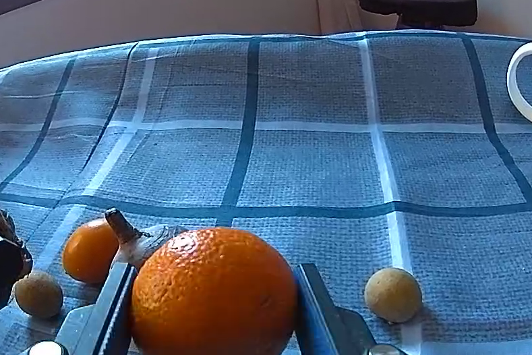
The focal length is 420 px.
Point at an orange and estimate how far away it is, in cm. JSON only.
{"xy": [215, 296], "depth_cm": 9.3}
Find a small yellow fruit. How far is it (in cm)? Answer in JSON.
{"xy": [392, 296], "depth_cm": 16.4}
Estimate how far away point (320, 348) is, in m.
0.083
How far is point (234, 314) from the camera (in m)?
0.091
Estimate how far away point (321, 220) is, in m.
0.238
